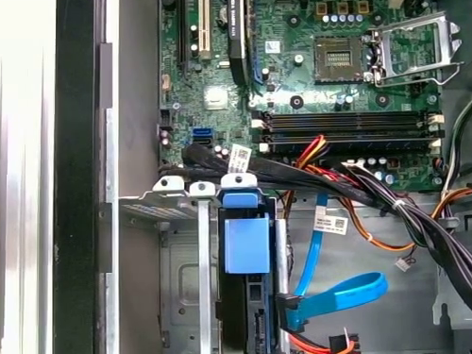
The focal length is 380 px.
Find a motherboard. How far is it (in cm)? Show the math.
Pixel: (266, 73)
Edges: (160, 92), (438, 92)
Size in the image = 438 - 160 = 278 px
Real size ~ 24.3 cm
Depth = focal length * real size / size in the image = 380 * 24.3 / 278 = 33.2 cm
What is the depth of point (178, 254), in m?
0.332
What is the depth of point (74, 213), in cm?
16.5
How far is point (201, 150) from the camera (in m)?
0.265
